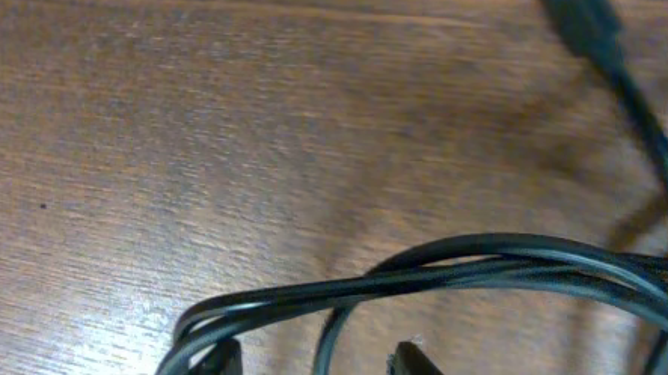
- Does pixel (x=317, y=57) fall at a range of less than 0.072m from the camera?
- no
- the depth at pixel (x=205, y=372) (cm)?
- 7.6cm
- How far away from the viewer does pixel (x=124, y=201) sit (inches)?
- 5.5in
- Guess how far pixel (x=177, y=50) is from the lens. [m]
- 0.127m
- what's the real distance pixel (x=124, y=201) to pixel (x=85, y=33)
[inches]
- 1.9in
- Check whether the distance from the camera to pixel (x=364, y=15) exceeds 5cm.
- yes
